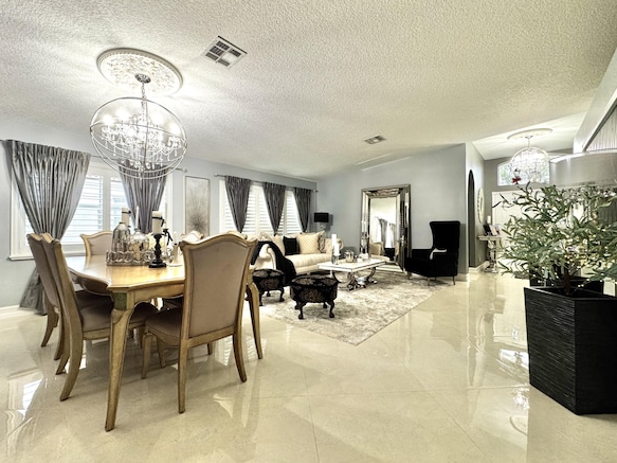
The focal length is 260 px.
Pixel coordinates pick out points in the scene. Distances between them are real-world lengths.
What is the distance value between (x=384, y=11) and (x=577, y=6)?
136 centimetres

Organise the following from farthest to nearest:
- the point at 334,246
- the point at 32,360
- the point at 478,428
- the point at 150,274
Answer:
the point at 334,246 → the point at 32,360 → the point at 150,274 → the point at 478,428

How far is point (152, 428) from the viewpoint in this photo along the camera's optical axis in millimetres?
1476

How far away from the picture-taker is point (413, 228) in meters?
6.45

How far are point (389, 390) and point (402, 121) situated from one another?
3507 mm

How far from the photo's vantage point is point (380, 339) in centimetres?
271

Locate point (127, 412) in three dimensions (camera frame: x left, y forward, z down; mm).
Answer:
(1095, 1600, 1087)

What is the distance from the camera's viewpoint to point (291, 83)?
2700 mm

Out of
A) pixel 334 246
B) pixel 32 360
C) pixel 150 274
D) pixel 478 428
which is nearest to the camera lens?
pixel 478 428

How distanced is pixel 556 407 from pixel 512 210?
7480 millimetres

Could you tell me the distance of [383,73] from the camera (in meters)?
2.59

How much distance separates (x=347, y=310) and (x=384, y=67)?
2.82m

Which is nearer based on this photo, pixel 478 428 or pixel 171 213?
pixel 478 428

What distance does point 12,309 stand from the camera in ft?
10.6

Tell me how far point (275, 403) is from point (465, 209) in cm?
556

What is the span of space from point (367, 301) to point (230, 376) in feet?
8.14

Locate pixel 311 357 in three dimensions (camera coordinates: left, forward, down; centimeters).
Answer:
(-2, 232, 108)

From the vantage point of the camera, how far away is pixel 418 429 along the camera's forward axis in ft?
4.96

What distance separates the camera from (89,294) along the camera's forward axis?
2478 mm

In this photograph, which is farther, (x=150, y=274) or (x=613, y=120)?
(x=613, y=120)

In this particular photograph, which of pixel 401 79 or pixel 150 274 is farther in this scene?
pixel 401 79

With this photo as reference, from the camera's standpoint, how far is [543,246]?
1702 millimetres

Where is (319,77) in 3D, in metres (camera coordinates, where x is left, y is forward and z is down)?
(-0.10, 2.62, -1.56)
